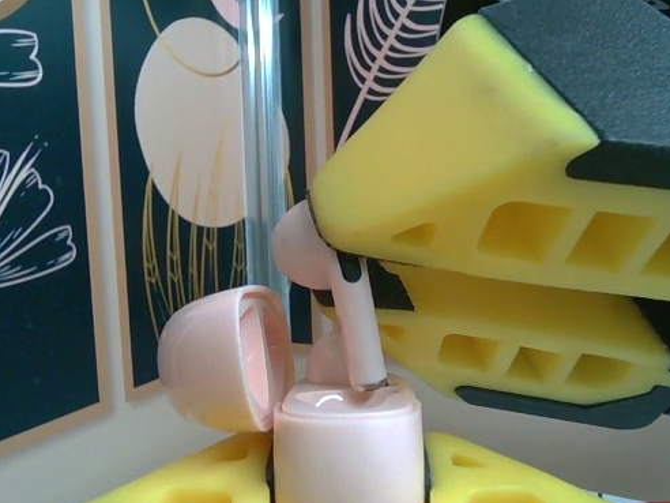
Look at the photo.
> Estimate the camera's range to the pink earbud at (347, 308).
approx. 80 mm
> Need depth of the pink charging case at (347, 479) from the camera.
approx. 65 mm
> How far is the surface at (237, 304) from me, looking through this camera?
approx. 79 mm
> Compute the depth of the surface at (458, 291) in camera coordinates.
approx. 94 mm
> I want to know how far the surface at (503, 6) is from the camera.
approx. 83 mm
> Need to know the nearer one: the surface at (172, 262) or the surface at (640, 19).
the surface at (640, 19)
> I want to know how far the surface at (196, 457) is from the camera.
approx. 79 mm
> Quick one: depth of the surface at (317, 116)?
approx. 714 mm
